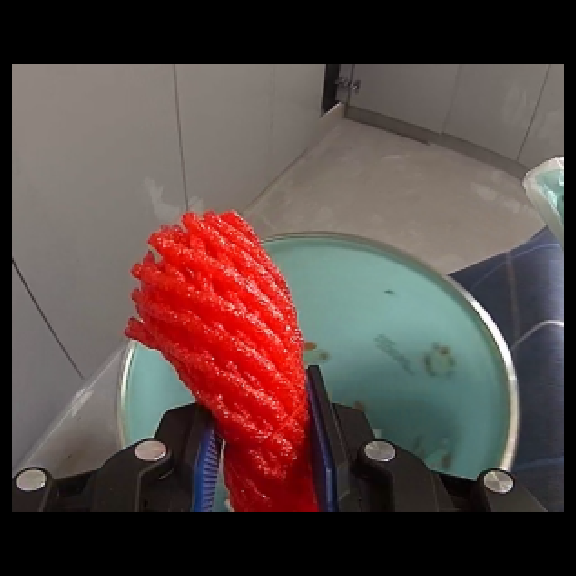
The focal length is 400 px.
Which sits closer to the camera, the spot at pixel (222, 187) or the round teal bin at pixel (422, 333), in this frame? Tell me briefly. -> Going with the round teal bin at pixel (422, 333).
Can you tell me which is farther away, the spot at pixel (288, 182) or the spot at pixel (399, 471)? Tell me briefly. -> The spot at pixel (288, 182) is further away.
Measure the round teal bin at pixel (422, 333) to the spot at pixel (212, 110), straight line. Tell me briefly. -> My estimate is 66.6 centimetres.
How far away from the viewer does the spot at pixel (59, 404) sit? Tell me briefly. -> About 65.0 centimetres from the camera.
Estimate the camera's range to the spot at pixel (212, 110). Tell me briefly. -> 74.8 centimetres, roughly.
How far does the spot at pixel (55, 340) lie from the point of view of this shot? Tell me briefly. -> Approximately 58.4 centimetres.
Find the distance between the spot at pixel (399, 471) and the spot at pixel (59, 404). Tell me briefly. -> Straight line: 76.4 centimetres.
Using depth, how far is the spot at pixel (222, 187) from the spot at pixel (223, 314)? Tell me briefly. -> The distance is about 89.4 centimetres.
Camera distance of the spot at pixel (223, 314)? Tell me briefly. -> Roughly 9.2 centimetres.
